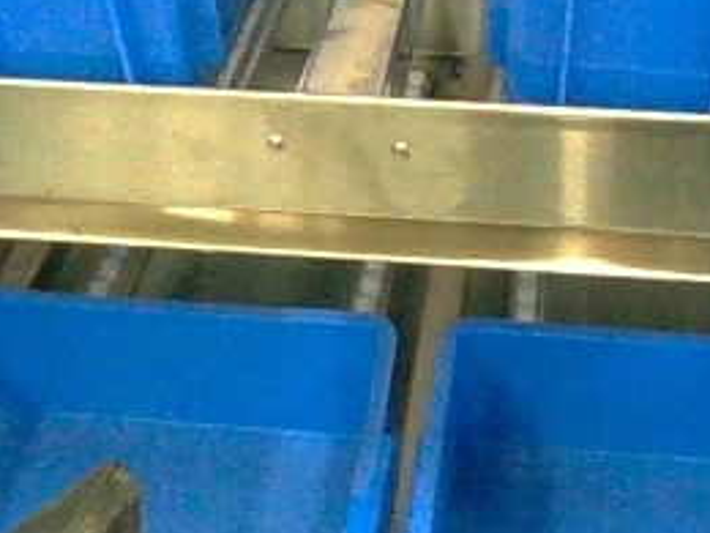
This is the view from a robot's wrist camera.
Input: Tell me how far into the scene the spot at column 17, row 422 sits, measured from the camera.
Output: 38.0 inches
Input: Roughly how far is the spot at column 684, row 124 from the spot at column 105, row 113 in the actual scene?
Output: 9.0 inches
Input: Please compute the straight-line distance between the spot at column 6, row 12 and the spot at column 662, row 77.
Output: 11.1 inches
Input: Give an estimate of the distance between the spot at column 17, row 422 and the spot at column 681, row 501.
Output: 22.2 inches
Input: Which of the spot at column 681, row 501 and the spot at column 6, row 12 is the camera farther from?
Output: the spot at column 681, row 501
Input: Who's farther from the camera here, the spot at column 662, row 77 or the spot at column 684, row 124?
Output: the spot at column 662, row 77
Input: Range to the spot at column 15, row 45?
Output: 19.6 inches
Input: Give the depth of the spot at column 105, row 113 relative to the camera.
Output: 17.8 inches
